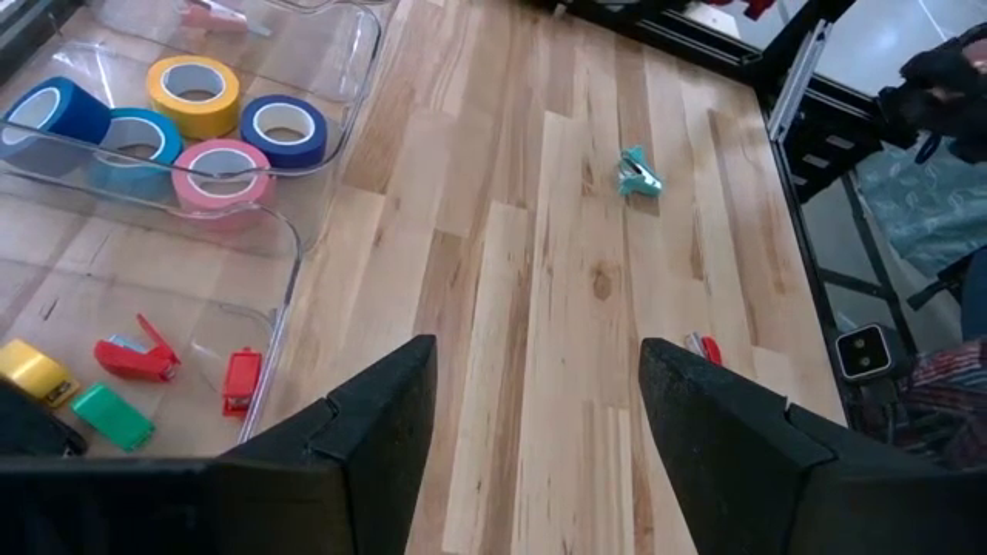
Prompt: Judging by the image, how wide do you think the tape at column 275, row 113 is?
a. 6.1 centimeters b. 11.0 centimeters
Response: a

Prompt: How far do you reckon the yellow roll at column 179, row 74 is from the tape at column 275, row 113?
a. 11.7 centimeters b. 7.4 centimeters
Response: b

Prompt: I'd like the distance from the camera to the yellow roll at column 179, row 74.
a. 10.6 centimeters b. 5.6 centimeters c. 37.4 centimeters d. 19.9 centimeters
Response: c

